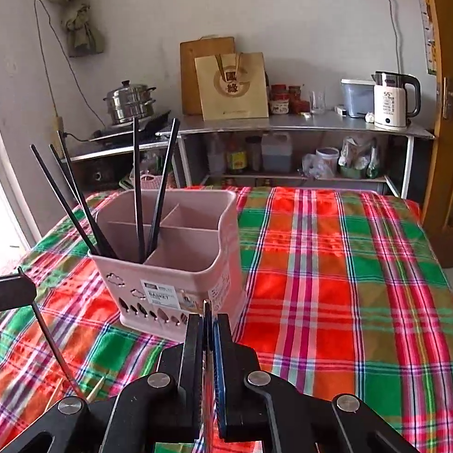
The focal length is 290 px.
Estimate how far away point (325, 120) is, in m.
1.06
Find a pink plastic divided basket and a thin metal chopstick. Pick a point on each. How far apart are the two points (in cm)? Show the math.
Pink plastic divided basket: at (194, 263), depth ≈ 29.0 cm
Thin metal chopstick: at (158, 217), depth ≈ 27.5 cm
Gap in the image plane ≈ 5.7 cm
Depth gap = 29.0 − 27.5 = 1.5 cm
Straight-line distance = √(gap in the image plane² + depth gap²) = √(5.7² + 1.5²) = 5.9 cm
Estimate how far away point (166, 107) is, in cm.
152.5
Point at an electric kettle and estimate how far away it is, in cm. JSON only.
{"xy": [390, 93], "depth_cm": 79.3}
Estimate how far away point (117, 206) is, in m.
0.33
